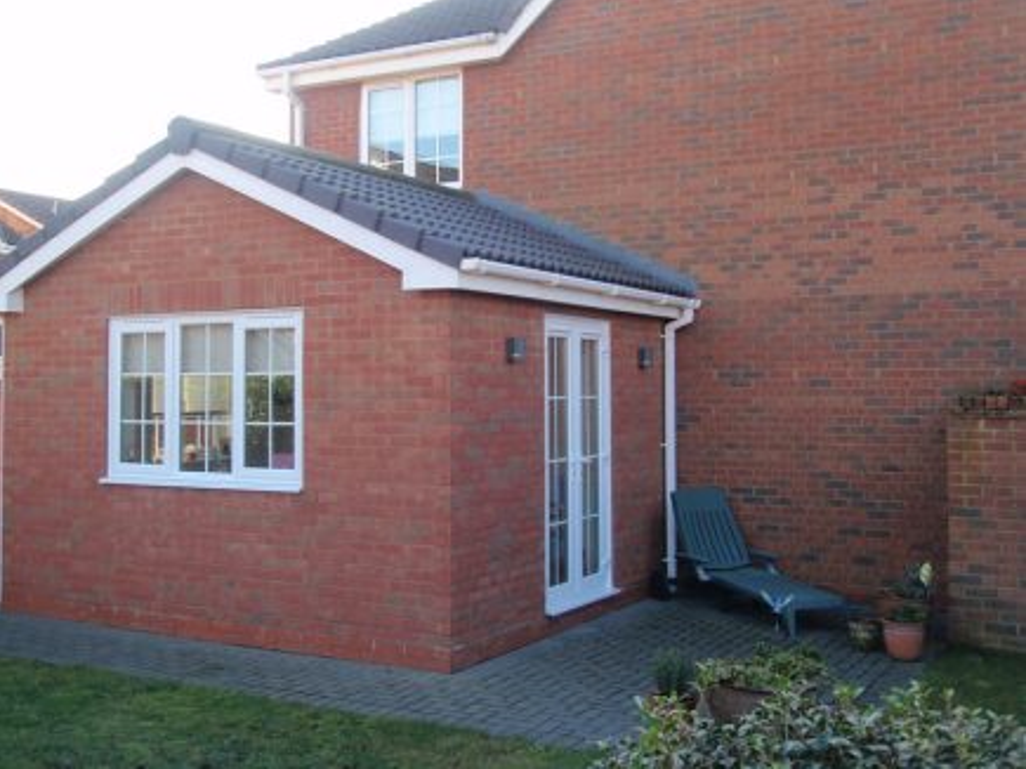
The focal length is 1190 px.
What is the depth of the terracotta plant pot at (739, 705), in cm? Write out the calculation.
Opposite edges: (704, 693), (760, 703)
True size ≈ 31.8 cm
Size in the image = sqrt((760 - 704)^2 + (703 - 693)^2) = 57 px
Depth = focal length * true size / size in the image = 1190 * 31.8 / 57 = 663.9 cm
